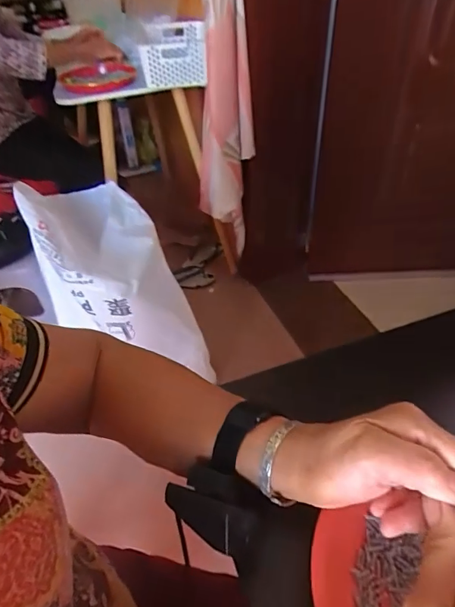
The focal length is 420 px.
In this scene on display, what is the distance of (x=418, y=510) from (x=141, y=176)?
82.98 inches

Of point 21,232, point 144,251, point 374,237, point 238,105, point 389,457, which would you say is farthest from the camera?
point 374,237

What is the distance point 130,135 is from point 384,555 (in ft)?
7.50

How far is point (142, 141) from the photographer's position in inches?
95.71

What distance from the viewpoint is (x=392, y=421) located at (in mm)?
242

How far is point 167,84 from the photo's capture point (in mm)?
1165

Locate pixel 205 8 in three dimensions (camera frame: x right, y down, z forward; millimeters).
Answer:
(-58, -763, 1096)

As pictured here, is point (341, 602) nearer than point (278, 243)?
Yes

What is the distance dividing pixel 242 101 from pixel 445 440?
1164 millimetres

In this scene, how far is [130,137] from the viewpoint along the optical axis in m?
2.26

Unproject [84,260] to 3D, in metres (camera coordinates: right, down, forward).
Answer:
(-0.364, -0.109, 1.080)

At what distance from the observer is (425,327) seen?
45.9cm

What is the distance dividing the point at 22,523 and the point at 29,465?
51 millimetres

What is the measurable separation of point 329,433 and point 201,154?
120.5cm

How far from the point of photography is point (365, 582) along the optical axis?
0.28m

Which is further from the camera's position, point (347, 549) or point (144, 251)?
point (144, 251)

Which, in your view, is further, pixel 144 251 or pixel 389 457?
pixel 144 251

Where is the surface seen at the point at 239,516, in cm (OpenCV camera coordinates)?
(0.7, 13.3, 26.5)

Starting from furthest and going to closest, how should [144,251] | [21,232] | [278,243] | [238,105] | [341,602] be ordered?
[278,243], [21,232], [238,105], [144,251], [341,602]

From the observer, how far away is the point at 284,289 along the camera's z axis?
1.82 meters

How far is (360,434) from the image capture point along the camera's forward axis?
0.24 metres

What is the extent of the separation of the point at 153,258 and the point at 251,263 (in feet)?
2.75

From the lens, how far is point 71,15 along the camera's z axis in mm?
2258
